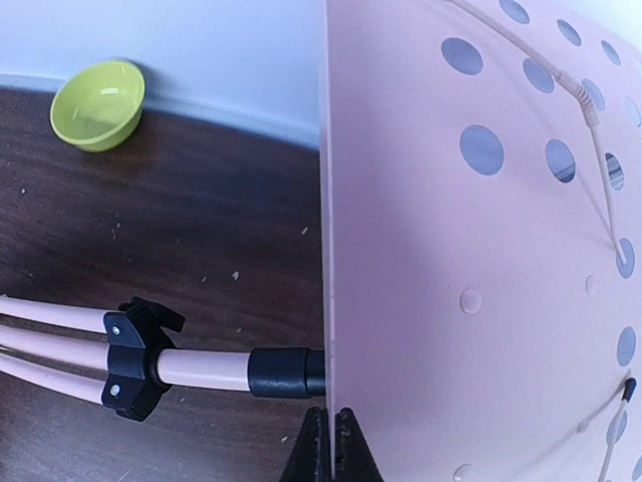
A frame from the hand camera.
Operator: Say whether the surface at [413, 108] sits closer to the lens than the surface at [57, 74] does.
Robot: Yes.
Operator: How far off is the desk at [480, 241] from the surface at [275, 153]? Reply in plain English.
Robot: approx 293 mm
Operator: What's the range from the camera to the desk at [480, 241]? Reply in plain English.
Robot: Its depth is about 131 mm.
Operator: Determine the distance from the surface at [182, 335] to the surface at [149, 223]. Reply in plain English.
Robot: My estimate is 119 mm.
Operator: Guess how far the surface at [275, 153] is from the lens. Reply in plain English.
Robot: Roughly 378 mm from the viewpoint.
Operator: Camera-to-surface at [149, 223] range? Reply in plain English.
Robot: Its depth is about 320 mm.
